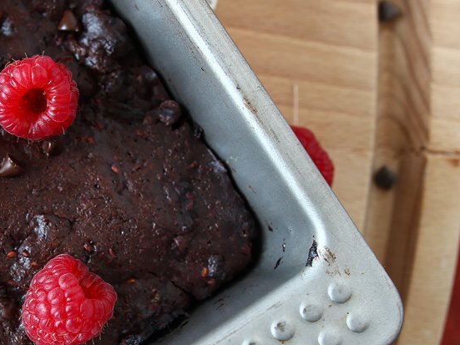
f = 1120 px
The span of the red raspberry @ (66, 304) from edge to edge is 20 mm.
